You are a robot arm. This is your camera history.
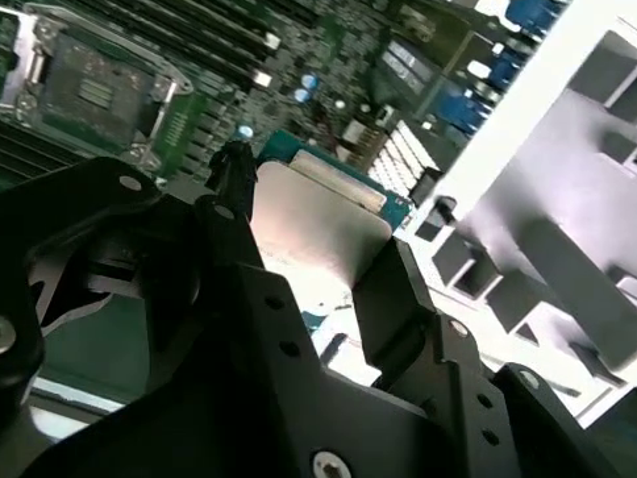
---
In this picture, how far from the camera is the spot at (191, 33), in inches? 11.8 in.
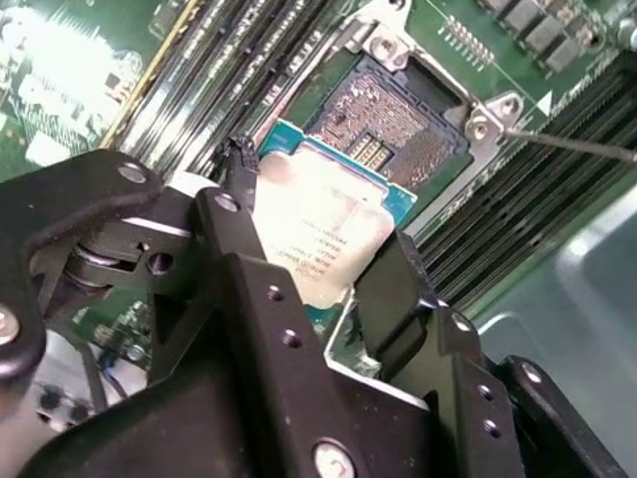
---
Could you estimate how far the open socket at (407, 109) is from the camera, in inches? 7.4 in.
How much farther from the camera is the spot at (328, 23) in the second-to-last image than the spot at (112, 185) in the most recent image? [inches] 8.2 in.
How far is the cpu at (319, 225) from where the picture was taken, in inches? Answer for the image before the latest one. 5.9 in.
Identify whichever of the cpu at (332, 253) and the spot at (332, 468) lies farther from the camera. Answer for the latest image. The cpu at (332, 253).
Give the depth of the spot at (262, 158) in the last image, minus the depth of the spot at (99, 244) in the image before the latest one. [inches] 1.7 in.
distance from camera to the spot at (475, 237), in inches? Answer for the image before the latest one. 15.9 in.
